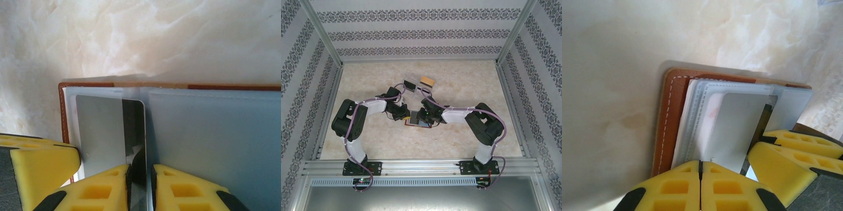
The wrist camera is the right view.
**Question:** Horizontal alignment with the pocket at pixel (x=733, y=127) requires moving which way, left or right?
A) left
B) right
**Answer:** B

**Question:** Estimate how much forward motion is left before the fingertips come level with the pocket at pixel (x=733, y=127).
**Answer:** 13 millimetres.

